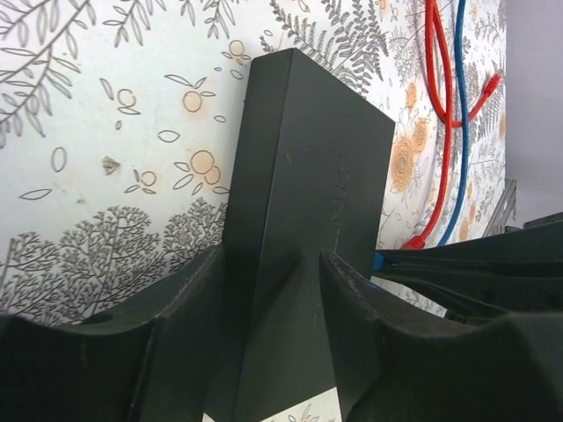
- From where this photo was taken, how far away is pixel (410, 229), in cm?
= 31.1
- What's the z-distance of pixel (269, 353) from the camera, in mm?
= 148
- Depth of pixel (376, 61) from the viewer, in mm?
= 235
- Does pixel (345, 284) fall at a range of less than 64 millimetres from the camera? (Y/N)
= N
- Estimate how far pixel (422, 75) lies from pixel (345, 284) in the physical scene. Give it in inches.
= 10.3
